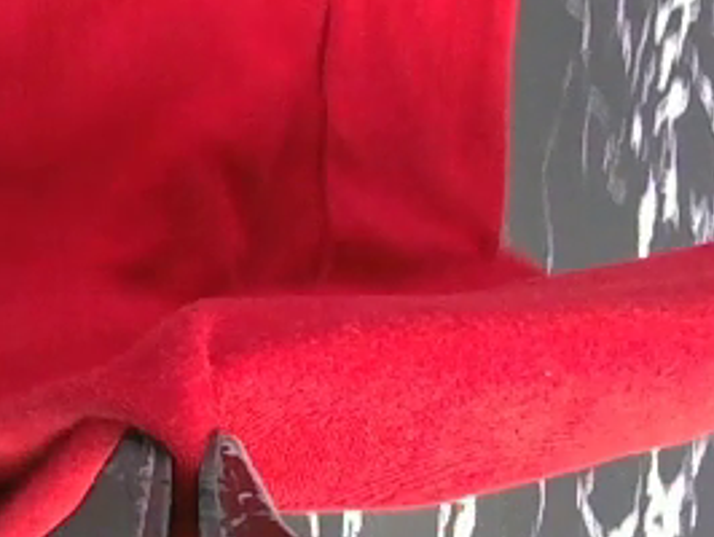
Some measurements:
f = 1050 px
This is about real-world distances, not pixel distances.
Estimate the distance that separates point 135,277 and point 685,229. 281 millimetres
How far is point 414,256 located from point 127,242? 110 millimetres
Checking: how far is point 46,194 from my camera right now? 285 millimetres
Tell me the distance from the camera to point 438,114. 376 millimetres
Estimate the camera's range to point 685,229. 489 millimetres
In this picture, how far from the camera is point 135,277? 300 millimetres
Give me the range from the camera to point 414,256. 368 millimetres
